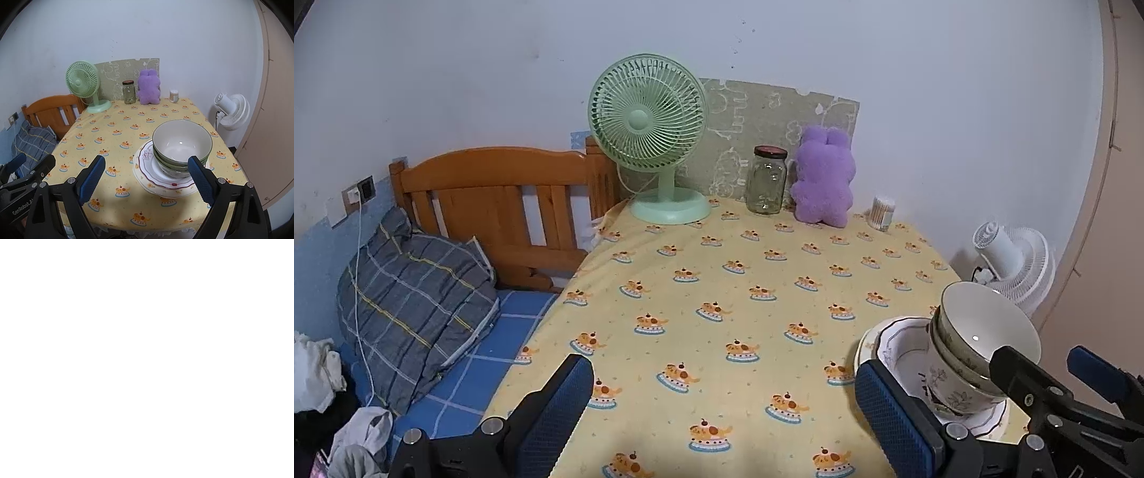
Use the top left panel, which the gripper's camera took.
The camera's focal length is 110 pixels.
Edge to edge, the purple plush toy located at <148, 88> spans 5.1 inches.
